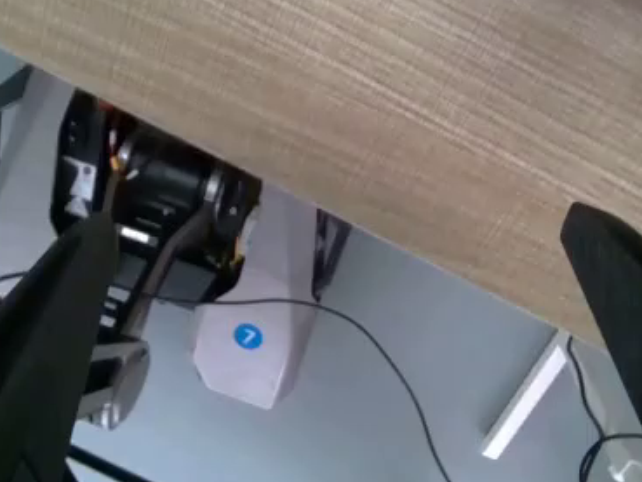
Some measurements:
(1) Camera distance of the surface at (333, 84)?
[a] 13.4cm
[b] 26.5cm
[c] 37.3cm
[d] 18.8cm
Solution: b
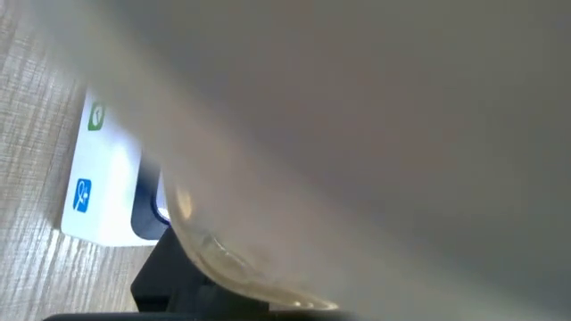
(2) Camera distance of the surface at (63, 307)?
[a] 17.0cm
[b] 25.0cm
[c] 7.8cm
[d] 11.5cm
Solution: a
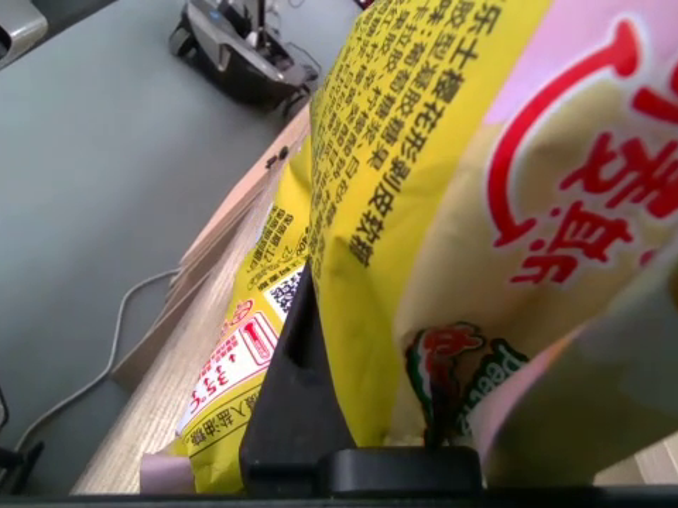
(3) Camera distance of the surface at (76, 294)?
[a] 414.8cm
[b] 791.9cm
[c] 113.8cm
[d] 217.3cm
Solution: c
